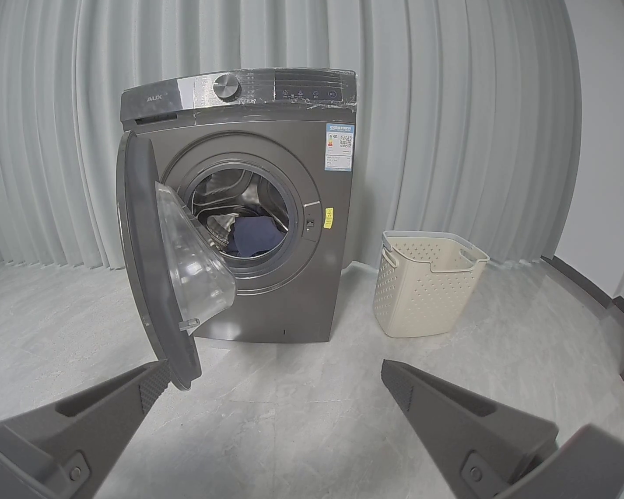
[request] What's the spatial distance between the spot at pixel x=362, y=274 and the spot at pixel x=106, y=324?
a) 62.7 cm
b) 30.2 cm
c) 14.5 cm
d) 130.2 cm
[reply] d)
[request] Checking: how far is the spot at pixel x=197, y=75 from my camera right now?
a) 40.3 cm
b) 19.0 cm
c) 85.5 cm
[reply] a)
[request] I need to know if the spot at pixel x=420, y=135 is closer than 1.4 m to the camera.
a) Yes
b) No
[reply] a)
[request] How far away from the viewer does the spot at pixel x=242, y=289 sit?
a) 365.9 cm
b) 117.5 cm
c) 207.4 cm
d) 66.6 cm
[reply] d)
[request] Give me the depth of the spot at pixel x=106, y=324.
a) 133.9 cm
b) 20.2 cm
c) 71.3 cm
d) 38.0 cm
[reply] c)
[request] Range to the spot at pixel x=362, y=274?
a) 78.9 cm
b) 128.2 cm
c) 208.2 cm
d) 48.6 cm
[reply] b)
